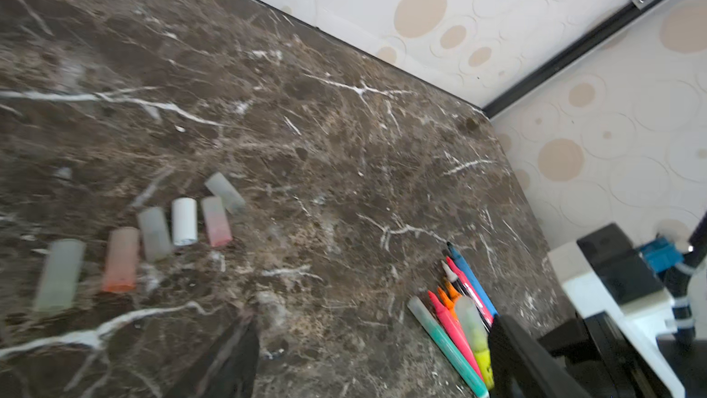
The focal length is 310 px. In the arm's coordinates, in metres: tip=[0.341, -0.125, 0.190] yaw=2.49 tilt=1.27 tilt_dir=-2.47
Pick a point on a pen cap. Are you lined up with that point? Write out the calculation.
Pen cap: pixel (464, 307)
Going straight down, the gripper lands at: (202, 390)
Gap right in the image: about 0.283 m
Gap up in the image: about 0.097 m
Image right, in the arm's axes = (cos(yaw), sin(yaw)) = (cos(2.49), sin(2.49)) = (-0.795, 0.606)
Image up, in the arm's axes = (-sin(yaw), cos(yaw)) = (-0.606, -0.795)
Move = gap right * image right + gap up * image up = 0.283 * (-0.795, 0.606) + 0.097 * (-0.606, -0.795) = (-0.284, 0.094) m
Target = tip + move = (0.341, -0.125) + (-0.284, 0.094) = (0.057, -0.031) m
Length of the move = sqrt((-0.284)^2 + 0.094^2) = 0.299 m
Lined up (within 0.02 m)? 0.299 >= 0.02, so no
